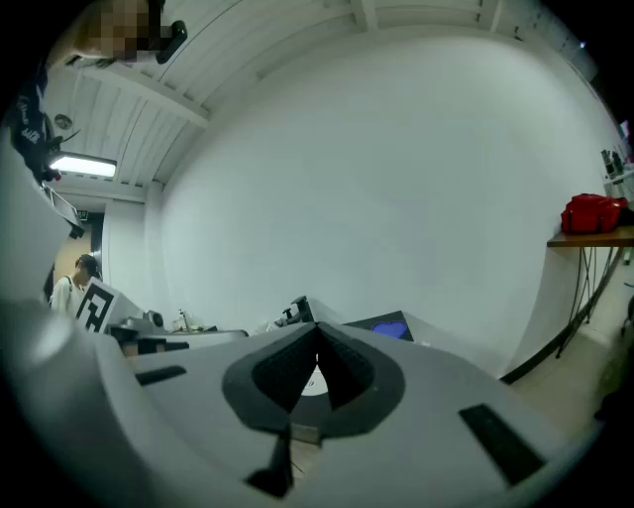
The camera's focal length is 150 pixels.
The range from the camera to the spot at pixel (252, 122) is 91.2 cm.
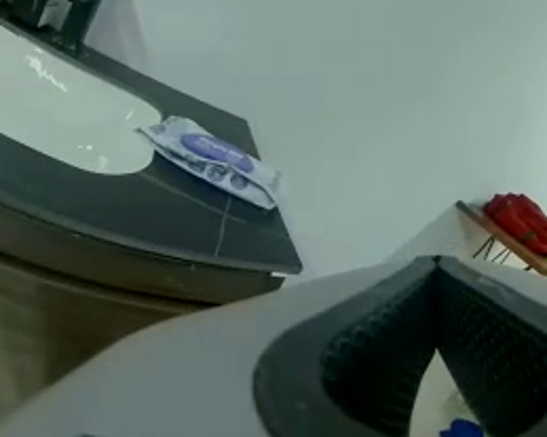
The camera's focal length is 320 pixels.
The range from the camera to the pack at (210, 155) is 48.5 cm.
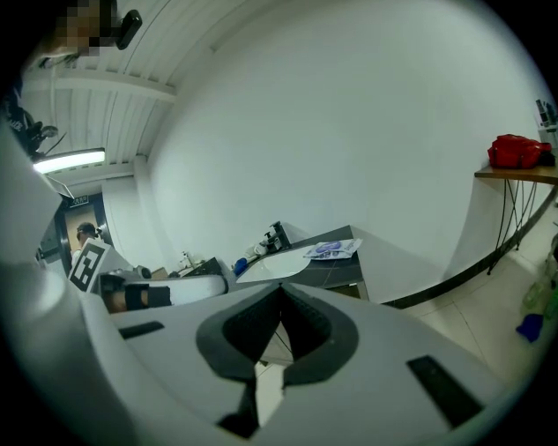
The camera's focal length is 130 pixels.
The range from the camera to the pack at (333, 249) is 44.7 cm.
